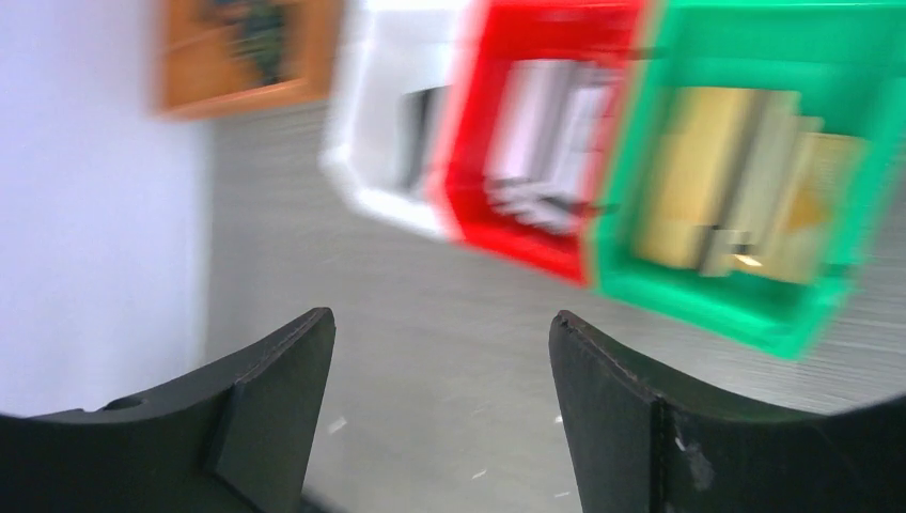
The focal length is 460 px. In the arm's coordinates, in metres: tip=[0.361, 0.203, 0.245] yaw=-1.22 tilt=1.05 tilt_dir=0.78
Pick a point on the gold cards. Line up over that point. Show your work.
Gold cards: at (737, 202)
Going straight down, the gripper lands at: (615, 297)
Error right in the picture ≈ 0.070 m
Error up in the picture ≈ 0.060 m
Picture right, in the arm's axes = (cos(yaw), sin(yaw)) = (cos(-1.22), sin(-1.22)) = (0.344, -0.939)
Picture up, in the arm's axes = (-sin(yaw), cos(yaw)) = (0.939, 0.344)
Move = error right × picture right + error up × picture up = 0.070 × (0.344, -0.939) + 0.060 × (0.939, 0.344) = (0.080, -0.045) m
Goal = tip + move = (0.361, 0.203) + (0.080, -0.045) = (0.441, 0.158) m
Distance to move = √(0.080² + (-0.045)²) = 0.092 m
Already lined up (within 0.02 m)? 0.092 ≥ 0.02, so no
